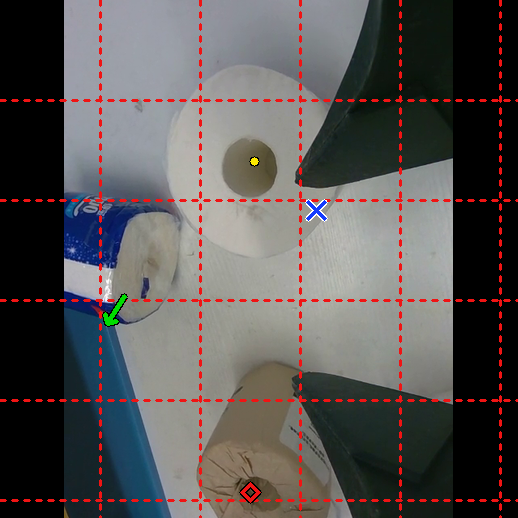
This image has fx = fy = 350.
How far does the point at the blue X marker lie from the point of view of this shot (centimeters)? 21.1 cm
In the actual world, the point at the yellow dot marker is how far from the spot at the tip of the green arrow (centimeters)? 27.1 cm
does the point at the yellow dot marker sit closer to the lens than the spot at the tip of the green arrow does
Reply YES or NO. YES
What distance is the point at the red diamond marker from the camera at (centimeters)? 28.6 cm
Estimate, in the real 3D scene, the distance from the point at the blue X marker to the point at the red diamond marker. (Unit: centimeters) 24.2 cm
